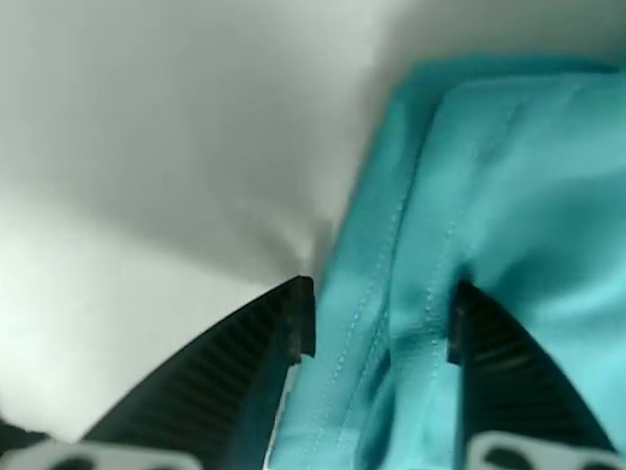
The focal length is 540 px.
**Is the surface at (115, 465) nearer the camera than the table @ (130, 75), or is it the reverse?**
The surface at (115, 465)

